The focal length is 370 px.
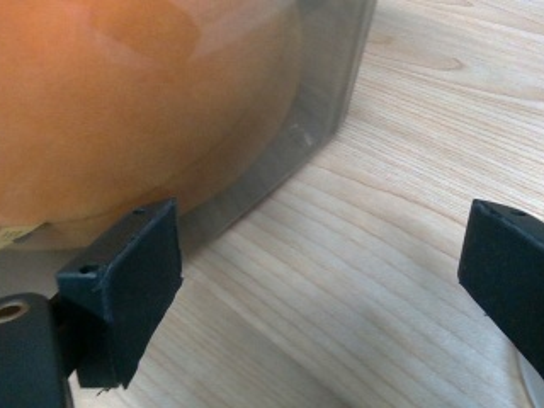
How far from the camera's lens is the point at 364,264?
0.135 metres

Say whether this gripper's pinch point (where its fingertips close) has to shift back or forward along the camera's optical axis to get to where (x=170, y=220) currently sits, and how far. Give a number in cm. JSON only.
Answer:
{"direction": "back", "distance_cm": 1.9}

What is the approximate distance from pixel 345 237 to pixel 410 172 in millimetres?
43

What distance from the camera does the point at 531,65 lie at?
0.191 meters

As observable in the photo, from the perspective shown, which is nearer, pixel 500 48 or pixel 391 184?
pixel 391 184

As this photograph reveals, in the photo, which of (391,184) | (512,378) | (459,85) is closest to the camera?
(512,378)

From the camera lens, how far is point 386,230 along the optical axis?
142 mm

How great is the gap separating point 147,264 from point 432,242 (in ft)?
0.344

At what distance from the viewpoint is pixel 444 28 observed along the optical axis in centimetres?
21.4

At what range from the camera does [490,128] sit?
168 millimetres

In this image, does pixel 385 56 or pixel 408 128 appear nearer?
pixel 408 128

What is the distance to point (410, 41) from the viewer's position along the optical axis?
208 mm

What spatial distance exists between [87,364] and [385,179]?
126mm

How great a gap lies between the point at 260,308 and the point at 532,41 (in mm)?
211

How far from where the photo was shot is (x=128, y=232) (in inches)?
3.07

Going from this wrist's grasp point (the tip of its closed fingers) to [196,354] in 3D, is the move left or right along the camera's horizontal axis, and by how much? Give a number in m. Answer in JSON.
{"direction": "left", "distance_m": 0.037}

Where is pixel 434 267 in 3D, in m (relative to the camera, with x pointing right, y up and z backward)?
(0.059, -0.023, -0.132)

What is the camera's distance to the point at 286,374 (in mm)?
116

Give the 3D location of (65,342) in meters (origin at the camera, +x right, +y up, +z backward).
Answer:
(-0.034, -0.023, -0.062)

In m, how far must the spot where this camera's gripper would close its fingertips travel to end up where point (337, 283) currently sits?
0.031

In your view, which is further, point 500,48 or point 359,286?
point 500,48

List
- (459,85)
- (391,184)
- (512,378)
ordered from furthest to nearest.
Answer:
(459,85) > (391,184) > (512,378)

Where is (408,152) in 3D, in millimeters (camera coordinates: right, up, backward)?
(61, 23, -163)

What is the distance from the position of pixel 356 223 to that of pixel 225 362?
0.069 meters

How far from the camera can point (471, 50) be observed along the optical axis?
0.201 meters

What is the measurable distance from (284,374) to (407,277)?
0.054m

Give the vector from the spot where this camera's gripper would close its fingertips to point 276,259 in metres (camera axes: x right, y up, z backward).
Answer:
(-0.011, -0.014, -0.026)
